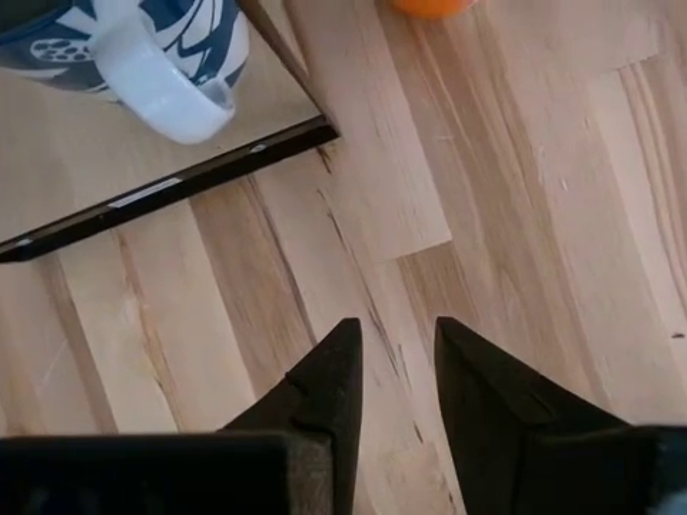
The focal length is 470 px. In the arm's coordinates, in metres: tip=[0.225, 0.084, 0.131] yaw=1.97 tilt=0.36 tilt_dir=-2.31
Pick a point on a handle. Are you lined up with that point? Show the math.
Handle: at (188, 112)
Spot straight below the gripper: (420, 285)
Offset right in the picture ≈ -0.059 m
Offset up in the picture ≈ 0.058 m
Picture right, in the arm's axes = (cos(yaw), sin(yaw)) = (cos(1.97), sin(1.97)) = (-0.389, 0.921)
Picture up, in the arm's axes = (-sin(yaw), cos(yaw)) = (-0.921, -0.389)
Move = offset right × picture right + offset up × picture up = -0.059 × (-0.389, 0.921) + 0.058 × (-0.921, -0.389) = (-0.030, -0.077) m
Target = tip + move = (0.225, 0.084) + (-0.030, -0.077) = (0.195, 0.007) m
Length of the move = √((-0.030)² + (-0.077)²) = 0.083 m
Lined up (within 0.02 m)? 0.083 ≥ 0.02, so no
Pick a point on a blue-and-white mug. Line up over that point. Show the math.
Blue-and-white mug: at (146, 52)
Spot straight below the gripper: (420, 285)
Offset right in the picture ≈ -0.065 m
Offset up in the picture ≈ 0.071 m
Picture right, in the arm's axes = (cos(yaw), sin(yaw)) = (cos(1.97), sin(1.97)) = (-0.389, 0.921)
Picture up, in the arm's axes = (-sin(yaw), cos(yaw)) = (-0.921, -0.389)
Move = offset right × picture right + offset up × picture up = -0.065 × (-0.389, 0.921) + 0.071 × (-0.921, -0.389) = (-0.040, -0.087) m
Target = tip + move = (0.225, 0.084) + (-0.040, -0.087) = (0.185, -0.003) m
Length of the move = √((-0.040)² + (-0.087)²) = 0.096 m
Lined up to begin with (within 0.02 m)? 0.096 ≥ 0.02, so no
